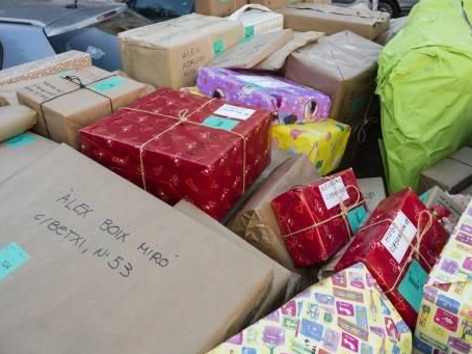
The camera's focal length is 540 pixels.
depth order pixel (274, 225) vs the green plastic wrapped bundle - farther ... the green plastic wrapped bundle
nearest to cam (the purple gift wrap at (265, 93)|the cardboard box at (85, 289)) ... the cardboard box
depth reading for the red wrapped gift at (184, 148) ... 4.0 feet
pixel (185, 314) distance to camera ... 3.1 feet
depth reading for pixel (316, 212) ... 3.9 feet
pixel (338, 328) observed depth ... 3.0 feet
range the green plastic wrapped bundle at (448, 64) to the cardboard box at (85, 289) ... 3.7 feet
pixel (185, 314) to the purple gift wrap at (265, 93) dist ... 2.6 feet
